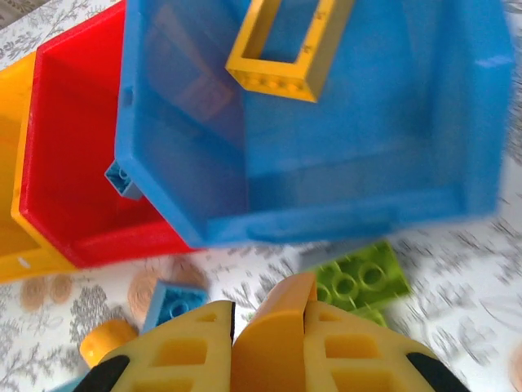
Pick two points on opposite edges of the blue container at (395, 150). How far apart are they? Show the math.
Real span: about 15.3 cm
Opposite edges: (117, 123), (505, 123)
Apparent span = 505 - 117 = 388 px
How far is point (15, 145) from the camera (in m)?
0.332
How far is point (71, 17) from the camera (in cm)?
39.7
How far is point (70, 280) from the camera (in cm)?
29.7
